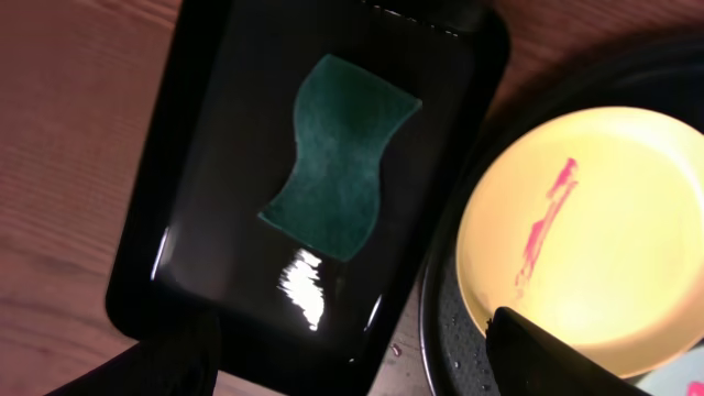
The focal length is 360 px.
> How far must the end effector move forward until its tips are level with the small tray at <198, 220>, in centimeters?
around 16.1 centimeters
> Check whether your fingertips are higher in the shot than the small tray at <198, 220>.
no
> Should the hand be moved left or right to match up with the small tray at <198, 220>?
left
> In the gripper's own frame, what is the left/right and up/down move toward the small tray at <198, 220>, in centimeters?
left by 11.7 centimeters and down by 6.0 centimeters
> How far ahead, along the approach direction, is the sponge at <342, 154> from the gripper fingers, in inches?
around 6.2 inches
